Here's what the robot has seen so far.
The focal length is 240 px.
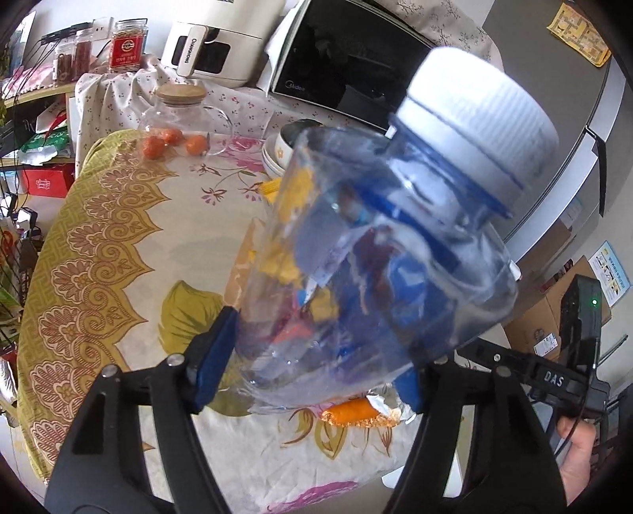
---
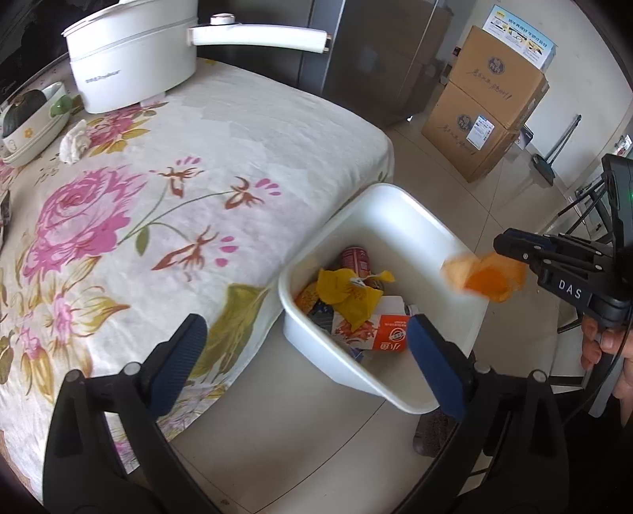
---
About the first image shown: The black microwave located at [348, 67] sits 373 millimeters from the camera.
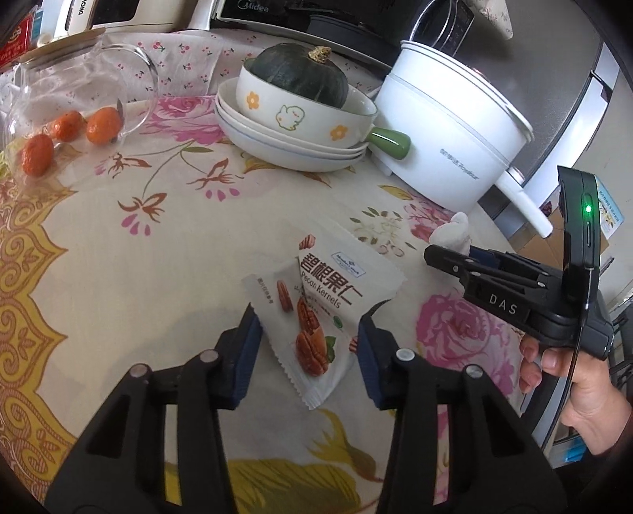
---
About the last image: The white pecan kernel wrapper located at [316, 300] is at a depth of 124 millimeters.
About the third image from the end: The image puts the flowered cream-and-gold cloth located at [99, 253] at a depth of 201 millimeters.
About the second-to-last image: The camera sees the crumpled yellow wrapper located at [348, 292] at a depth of 330 millimeters.
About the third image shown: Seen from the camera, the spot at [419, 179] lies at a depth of 262 millimeters.
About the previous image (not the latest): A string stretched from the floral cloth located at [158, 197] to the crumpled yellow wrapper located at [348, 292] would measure 262 millimeters.
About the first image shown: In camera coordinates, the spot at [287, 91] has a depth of 396 millimeters.
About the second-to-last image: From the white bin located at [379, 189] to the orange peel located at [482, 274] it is 171 millimeters.
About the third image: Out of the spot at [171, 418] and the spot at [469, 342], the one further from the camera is the spot at [469, 342].
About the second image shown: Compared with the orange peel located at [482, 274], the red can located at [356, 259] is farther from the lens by 211 millimeters.
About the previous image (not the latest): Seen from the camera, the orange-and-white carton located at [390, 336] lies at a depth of 336 millimeters.
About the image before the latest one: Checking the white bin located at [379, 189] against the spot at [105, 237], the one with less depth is the spot at [105, 237].
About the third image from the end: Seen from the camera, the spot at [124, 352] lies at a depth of 158 millimeters.
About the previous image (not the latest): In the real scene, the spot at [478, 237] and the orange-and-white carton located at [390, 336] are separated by 594 millimeters, point to point.
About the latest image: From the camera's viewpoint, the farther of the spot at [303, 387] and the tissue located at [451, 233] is the tissue located at [451, 233].
